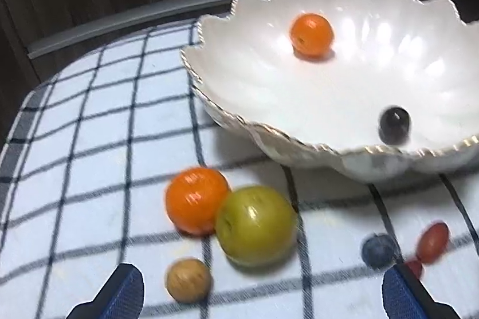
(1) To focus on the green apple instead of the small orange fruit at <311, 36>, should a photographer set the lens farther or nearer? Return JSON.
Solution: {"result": "nearer"}
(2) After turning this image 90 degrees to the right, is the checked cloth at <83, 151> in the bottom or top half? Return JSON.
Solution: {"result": "top"}
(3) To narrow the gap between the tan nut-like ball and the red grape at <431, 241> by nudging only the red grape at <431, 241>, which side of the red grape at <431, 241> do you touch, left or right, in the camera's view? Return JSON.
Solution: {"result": "right"}
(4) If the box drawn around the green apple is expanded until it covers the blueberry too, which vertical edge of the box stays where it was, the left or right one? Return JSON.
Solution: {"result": "left"}
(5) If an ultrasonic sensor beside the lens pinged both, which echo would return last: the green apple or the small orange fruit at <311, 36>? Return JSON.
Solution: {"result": "the small orange fruit"}
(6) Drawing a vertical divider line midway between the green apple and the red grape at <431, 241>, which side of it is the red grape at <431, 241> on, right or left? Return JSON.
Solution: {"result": "right"}
